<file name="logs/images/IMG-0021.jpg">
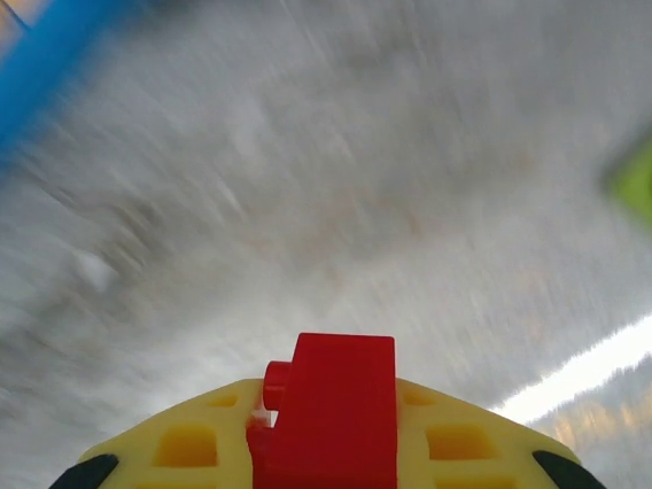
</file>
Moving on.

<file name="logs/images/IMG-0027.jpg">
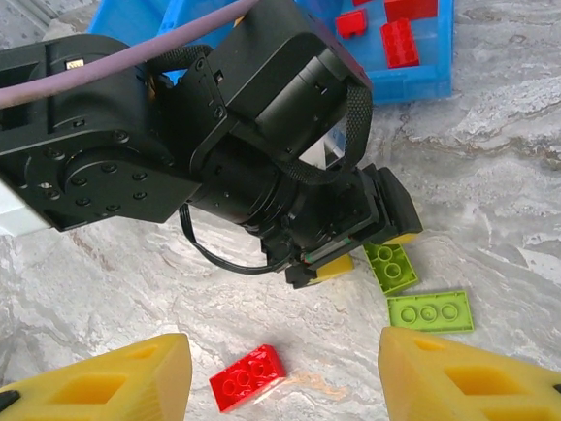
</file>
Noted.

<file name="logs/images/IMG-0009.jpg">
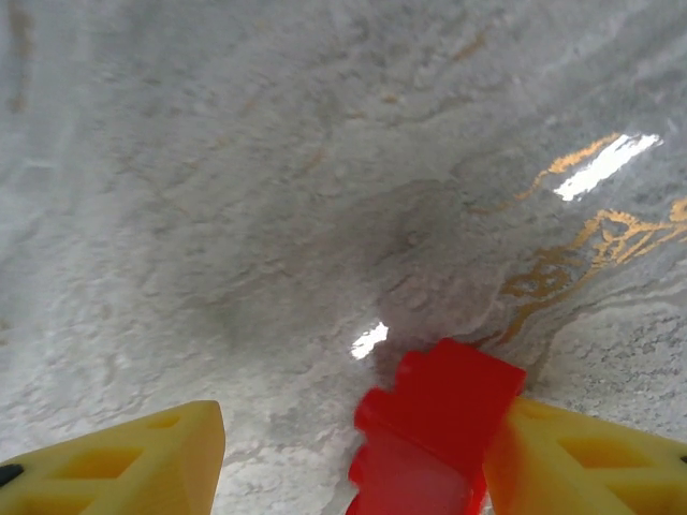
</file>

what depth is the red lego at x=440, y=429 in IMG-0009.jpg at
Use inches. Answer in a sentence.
It's about 3.3 inches away.
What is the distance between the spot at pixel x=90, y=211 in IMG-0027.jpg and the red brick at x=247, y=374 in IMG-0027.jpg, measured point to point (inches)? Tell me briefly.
About 9.2 inches apart.
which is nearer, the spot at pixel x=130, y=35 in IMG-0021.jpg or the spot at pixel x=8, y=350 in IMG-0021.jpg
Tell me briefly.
Should be the spot at pixel x=130, y=35 in IMG-0021.jpg.
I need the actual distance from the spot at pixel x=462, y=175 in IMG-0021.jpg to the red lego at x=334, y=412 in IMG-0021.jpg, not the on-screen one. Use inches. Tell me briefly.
roughly 5.8 inches
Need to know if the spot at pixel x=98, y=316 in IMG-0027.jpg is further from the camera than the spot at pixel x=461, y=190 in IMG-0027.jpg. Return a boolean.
True
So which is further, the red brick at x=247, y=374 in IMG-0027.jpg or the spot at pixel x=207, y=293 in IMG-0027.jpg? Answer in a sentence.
That's the spot at pixel x=207, y=293 in IMG-0027.jpg.
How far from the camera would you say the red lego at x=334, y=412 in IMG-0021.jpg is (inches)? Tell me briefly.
Maybe 2.6 inches.
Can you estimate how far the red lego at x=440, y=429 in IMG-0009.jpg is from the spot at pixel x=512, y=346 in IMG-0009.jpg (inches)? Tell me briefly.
Close to 1.0 inches.
